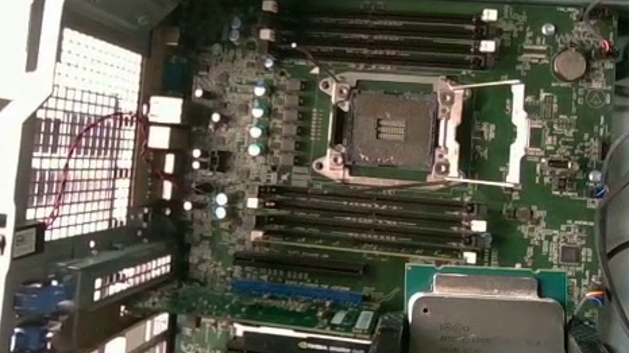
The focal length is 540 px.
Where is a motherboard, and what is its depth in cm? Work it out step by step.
Position in the image: (371, 136)
Endpoints: (163, 197), (592, 213)
Size in pixels = sqrt((592 - 163)^2 + (213 - 197)^2) = 429 px
Real size ≈ 28.5 cm
Distance = focal length * real size / size in pixels = 540 * 28.5 / 429 = 35.9 cm
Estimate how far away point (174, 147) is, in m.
0.36
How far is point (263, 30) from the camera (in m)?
0.36
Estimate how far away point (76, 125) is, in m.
0.29
